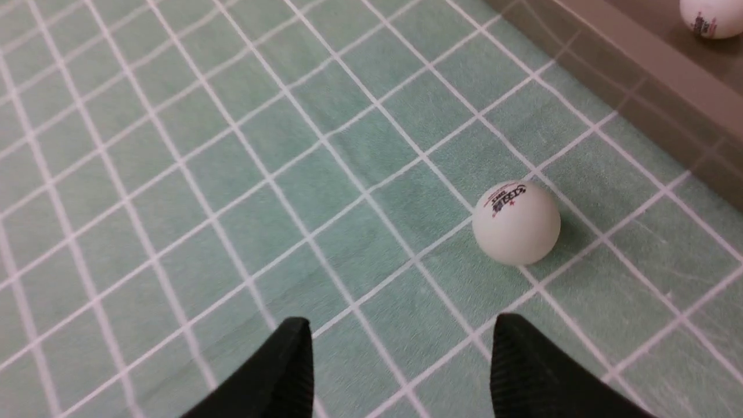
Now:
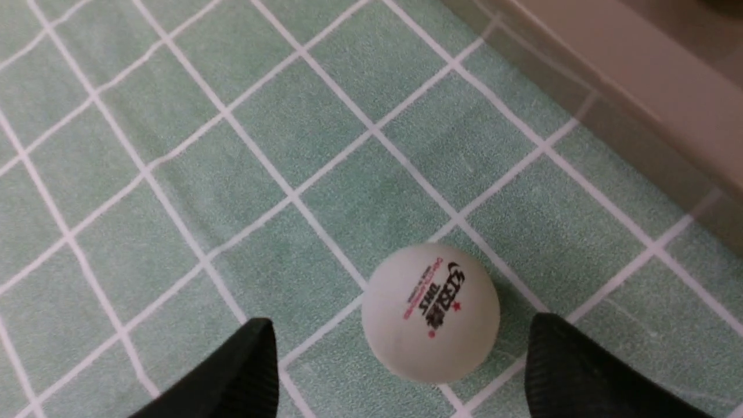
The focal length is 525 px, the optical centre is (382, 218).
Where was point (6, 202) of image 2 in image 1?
[225, 156]
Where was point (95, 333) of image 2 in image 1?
[289, 238]
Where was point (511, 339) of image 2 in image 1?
[571, 245]
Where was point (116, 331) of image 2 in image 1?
[305, 237]
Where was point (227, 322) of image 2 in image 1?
[382, 230]
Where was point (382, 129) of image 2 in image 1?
[484, 115]
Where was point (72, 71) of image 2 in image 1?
[268, 74]
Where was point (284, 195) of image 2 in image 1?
[417, 155]
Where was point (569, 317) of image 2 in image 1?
[608, 230]
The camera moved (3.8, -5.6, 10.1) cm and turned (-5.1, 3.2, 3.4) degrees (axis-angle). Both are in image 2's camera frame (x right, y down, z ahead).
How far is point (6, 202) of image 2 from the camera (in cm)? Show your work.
Match in image 1: (225, 156)
Lens distortion: small
Corrected for the turn = (225, 156) rotated by (5.1, -3.2, -3.4) degrees = (185, 117)
Disparity in x = 185 - 6 = 179 px
Pixels from centre = 185 - 382 = -197 px
Depth = (focal length * move right - pixels from centre * move ahead) / disparity = (525 * 3.8 - (-197) * 10.1) / 179 = (1995 - (-1989.7)) / 179 = 3984.7 / 179 = 22.3 cm
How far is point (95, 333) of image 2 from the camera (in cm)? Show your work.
Match in image 1: (289, 238)
Lens distortion: small
Corrected for the turn = (289, 238) rotated by (5.1, -3.2, -3.4) degrees = (258, 198)
Disparity in x = 258 - 95 = 163 px
Pixels from centre = 258 - 382 = -124 px
Depth = (focal length * move right - pixels from centre * move ahead) / disparity = (525 * 3.8 - (-124) * 10.1) / 163 = (1995 - (-1252.4)) / 163 = 3247.4 / 163 = 19.9 cm
